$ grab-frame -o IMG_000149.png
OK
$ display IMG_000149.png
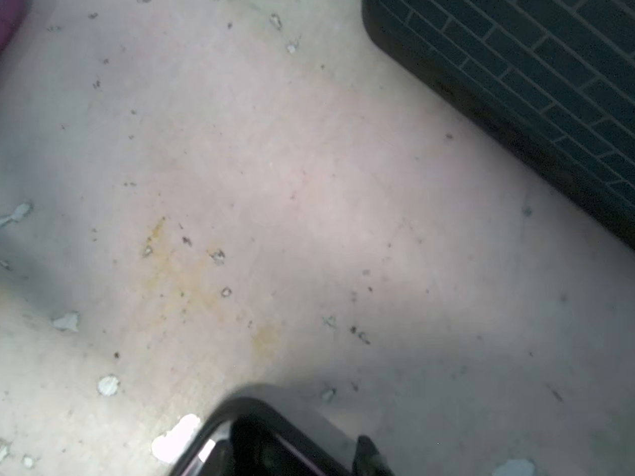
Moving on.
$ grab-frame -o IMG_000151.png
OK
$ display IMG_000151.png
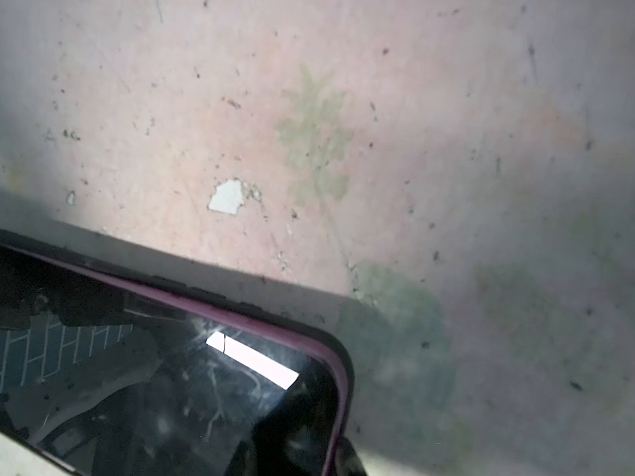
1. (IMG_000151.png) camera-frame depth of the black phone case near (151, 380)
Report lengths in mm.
104
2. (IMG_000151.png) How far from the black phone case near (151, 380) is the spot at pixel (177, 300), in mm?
27
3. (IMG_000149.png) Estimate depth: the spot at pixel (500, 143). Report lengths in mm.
107
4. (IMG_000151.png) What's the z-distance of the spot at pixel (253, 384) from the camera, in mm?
98
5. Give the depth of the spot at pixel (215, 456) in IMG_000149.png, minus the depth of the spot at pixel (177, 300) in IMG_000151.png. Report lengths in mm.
-23
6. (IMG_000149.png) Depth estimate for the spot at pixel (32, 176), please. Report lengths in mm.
104
